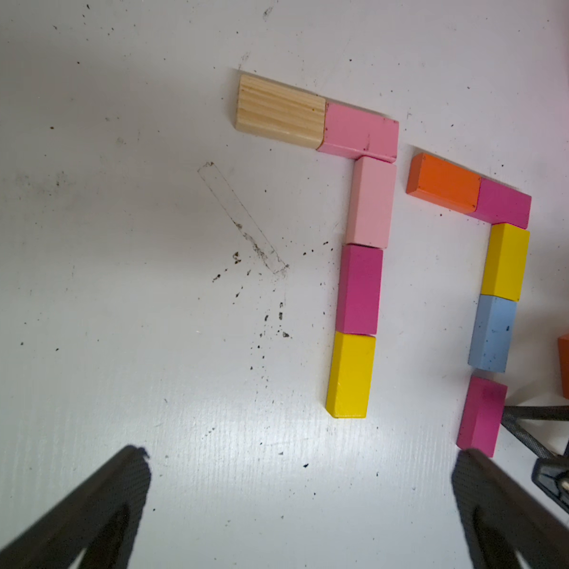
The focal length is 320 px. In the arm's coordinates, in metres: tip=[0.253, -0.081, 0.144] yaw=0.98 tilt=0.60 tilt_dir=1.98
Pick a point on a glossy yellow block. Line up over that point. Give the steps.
Glossy yellow block: at (353, 348)
Going straight down, the gripper lands at: (237, 365)
Error right in the image ≈ 0.082 m
Error up in the image ≈ 0.009 m
Image right, in the arm's axes = (cos(yaw), sin(yaw)) = (cos(0.98), sin(0.98)) = (0.557, 0.830)
Image up, in the arm's axes = (-sin(yaw), cos(yaw)) = (-0.830, 0.557)
Move = error right * image right + error up * image up = 0.082 * (0.557, 0.830) + 0.009 * (-0.830, 0.557) = (0.038, 0.073) m
Goal = tip + move = (0.253, -0.081) + (0.038, 0.073) = (0.291, -0.008) m
Length of the move = sqrt(0.038^2 + 0.073^2) = 0.082 m
Lined up to begin with (within 0.02 m)? 0.082 >= 0.02, so no
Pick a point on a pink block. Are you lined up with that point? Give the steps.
Pink block: at (359, 133)
Going straight down, the gripper lands at: (237, 365)
Error right in the image ≈ 0.085 m
Error up in the image ≈ 0.156 m
Image right, in the arm's axes = (cos(yaw), sin(yaw)) = (cos(0.98), sin(0.98)) = (0.557, 0.830)
Image up, in the arm's axes = (-sin(yaw), cos(yaw)) = (-0.830, 0.557)
Move = error right * image right + error up * image up = 0.085 * (0.557, 0.830) + 0.156 * (-0.830, 0.557) = (-0.082, 0.157) m
Goal = tip + move = (0.253, -0.081) + (-0.082, 0.157) = (0.171, 0.076) m
Length of the move = sqrt((-0.082)^2 + 0.157^2) = 0.177 m
Lined up (within 0.02 m)? 0.177 >= 0.02, so no
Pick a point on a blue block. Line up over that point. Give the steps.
Blue block: at (492, 333)
Going straight down, the gripper lands at: (237, 365)
Error right in the image ≈ 0.214 m
Error up in the image ≈ 0.013 m
Image right, in the arm's axes = (cos(yaw), sin(yaw)) = (cos(0.98), sin(0.98)) = (0.557, 0.830)
Image up, in the arm's axes = (-sin(yaw), cos(yaw)) = (-0.830, 0.557)
Move = error right * image right + error up * image up = 0.214 * (0.557, 0.830) + 0.013 * (-0.830, 0.557) = (0.108, 0.185) m
Goal = tip + move = (0.253, -0.081) + (0.108, 0.185) = (0.361, 0.104) m
Length of the move = sqrt(0.108^2 + 0.185^2) = 0.214 m
Lined up to begin with (within 0.02 m)? 0.214 >= 0.02, so no
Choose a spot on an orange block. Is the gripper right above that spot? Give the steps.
Orange block: at (445, 184)
Going straight down, the gripper lands at: (237, 365)
Error right in the image ≈ 0.161 m
Error up in the image ≈ 0.127 m
Image right, in the arm's axes = (cos(yaw), sin(yaw)) = (cos(0.98), sin(0.98)) = (0.557, 0.830)
Image up, in the arm's axes = (-sin(yaw), cos(yaw)) = (-0.830, 0.557)
Move = error right * image right + error up * image up = 0.161 * (0.557, 0.830) + 0.127 * (-0.830, 0.557) = (-0.016, 0.204) m
Goal = tip + move = (0.253, -0.081) + (-0.016, 0.204) = (0.237, 0.123) m
Length of the move = sqrt((-0.016)^2 + 0.204^2) = 0.205 m
Lined up (within 0.02 m)? 0.205 >= 0.02, so no
